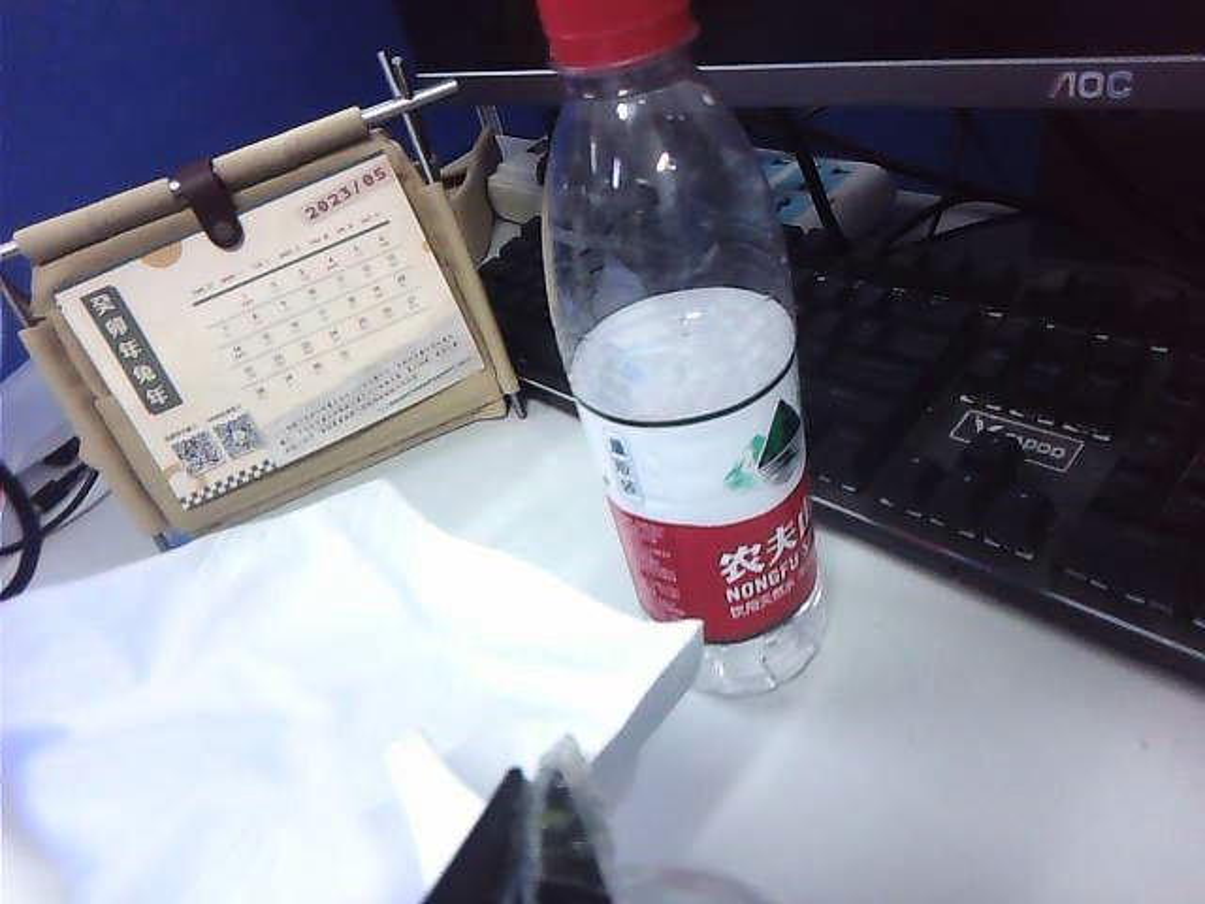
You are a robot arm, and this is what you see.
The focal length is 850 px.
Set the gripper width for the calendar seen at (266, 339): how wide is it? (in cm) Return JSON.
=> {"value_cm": 19.7}
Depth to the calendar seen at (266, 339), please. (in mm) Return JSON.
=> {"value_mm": 407}
